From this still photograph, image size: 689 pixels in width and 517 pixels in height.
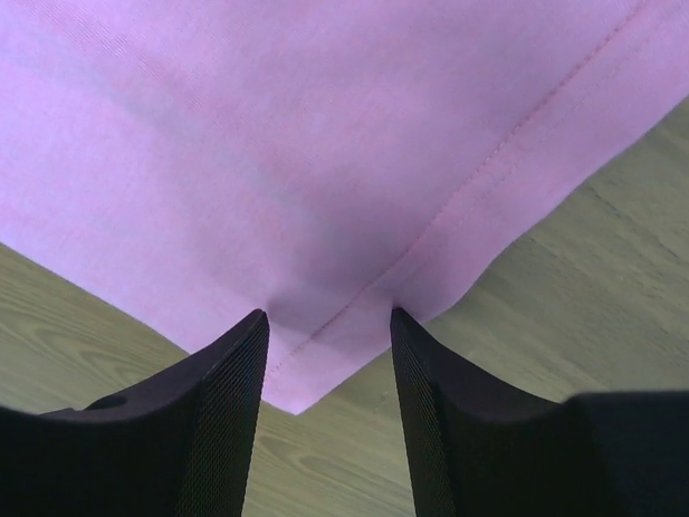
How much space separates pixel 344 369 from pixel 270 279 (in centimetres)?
4.8

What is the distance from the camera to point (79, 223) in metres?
0.144

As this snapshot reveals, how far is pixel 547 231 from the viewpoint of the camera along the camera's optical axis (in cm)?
12.5

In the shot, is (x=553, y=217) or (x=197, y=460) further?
(x=553, y=217)

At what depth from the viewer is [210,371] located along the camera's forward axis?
91 mm

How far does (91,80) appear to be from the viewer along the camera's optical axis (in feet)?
0.378

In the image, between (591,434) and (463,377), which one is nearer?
(591,434)

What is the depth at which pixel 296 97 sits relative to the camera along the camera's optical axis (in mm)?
111

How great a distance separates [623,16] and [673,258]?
0.070m

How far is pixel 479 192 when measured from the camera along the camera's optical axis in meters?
0.119

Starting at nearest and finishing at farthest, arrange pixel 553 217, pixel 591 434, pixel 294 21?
pixel 591 434 → pixel 294 21 → pixel 553 217

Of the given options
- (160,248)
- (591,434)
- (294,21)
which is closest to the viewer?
(591,434)

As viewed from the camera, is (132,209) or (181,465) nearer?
(181,465)

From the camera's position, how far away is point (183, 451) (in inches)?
2.83

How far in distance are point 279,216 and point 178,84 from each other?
44 mm

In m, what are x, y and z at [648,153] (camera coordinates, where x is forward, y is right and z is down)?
(0.108, 0.075, -0.026)

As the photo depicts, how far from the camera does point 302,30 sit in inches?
3.99

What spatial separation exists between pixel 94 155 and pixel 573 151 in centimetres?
13.2

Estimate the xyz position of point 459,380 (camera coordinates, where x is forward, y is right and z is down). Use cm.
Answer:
(8.6, 2.3, 2.4)

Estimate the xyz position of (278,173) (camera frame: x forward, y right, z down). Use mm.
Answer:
(124, -18, -24)

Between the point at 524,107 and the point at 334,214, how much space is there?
0.057 m

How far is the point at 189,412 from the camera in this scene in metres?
0.075

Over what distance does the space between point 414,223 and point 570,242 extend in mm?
45
